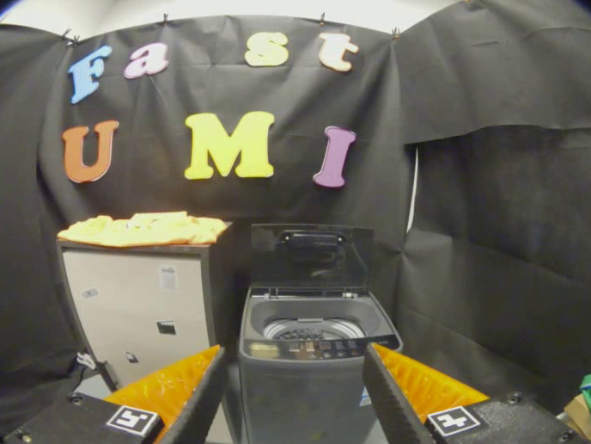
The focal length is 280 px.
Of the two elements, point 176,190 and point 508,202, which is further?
point 176,190

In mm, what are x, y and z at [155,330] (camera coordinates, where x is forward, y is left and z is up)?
(504, 308, -265)

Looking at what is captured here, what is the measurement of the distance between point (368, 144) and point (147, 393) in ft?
4.01

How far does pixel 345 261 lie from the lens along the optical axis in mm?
779

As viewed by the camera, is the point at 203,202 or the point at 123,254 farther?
the point at 203,202

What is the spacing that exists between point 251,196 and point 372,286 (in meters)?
0.70

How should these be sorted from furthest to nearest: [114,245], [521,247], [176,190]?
[176,190], [521,247], [114,245]

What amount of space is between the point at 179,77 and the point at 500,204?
130.8 cm

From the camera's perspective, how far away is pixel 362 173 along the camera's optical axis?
1.17 m

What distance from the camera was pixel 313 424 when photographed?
1.764 ft

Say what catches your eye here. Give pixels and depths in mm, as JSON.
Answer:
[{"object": "cabinet", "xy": [143, 317], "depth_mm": 496}]

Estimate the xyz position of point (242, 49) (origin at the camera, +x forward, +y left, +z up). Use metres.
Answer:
(0.970, 0.234, 0.880)

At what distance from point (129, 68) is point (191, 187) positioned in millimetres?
763

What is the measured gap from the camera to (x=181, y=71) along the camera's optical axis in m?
0.94

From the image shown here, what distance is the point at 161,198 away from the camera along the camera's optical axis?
102.9 centimetres

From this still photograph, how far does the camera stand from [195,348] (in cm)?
51.6

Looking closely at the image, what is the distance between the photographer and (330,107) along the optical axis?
109.2cm

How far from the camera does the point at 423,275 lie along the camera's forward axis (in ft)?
3.35
